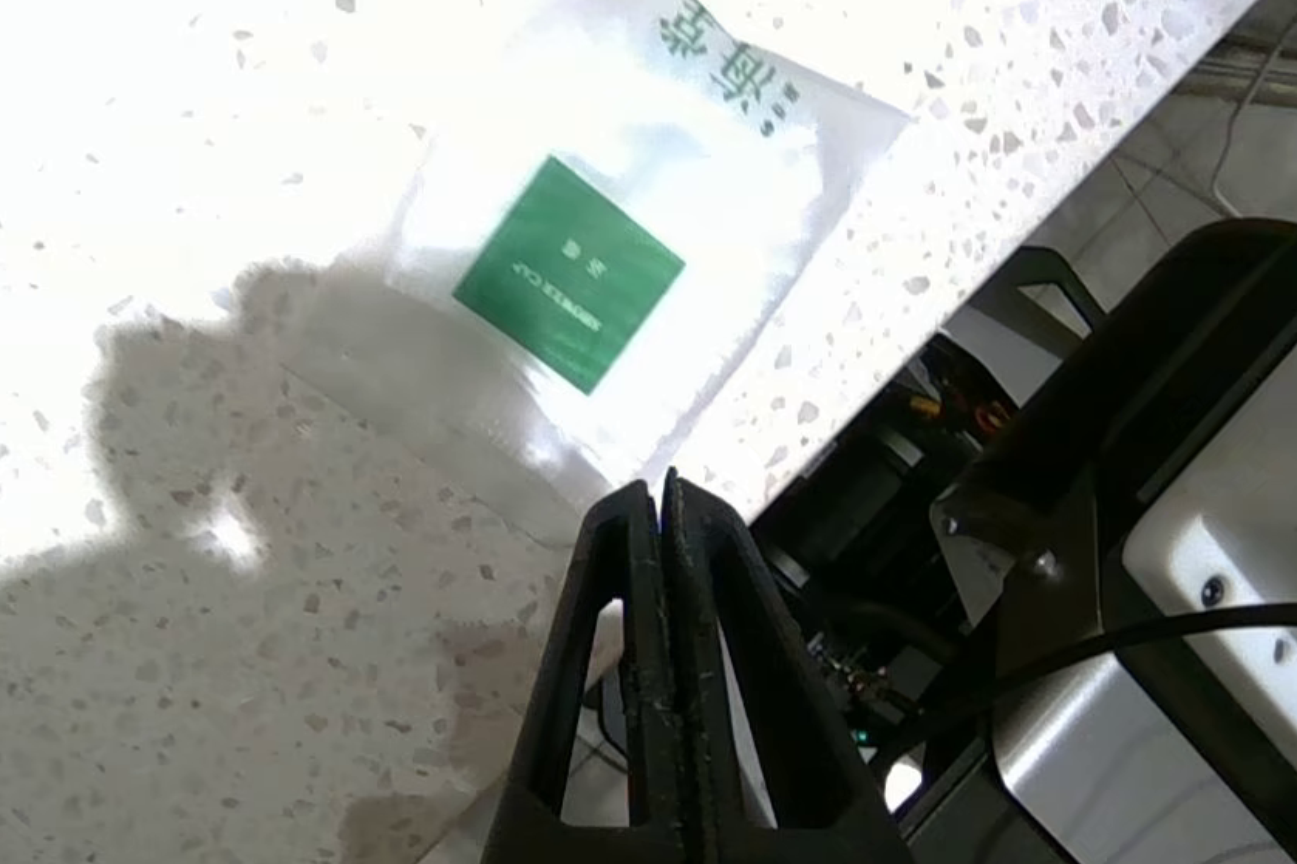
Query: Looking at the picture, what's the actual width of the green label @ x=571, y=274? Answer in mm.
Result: 28 mm
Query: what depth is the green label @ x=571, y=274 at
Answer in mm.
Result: 168 mm
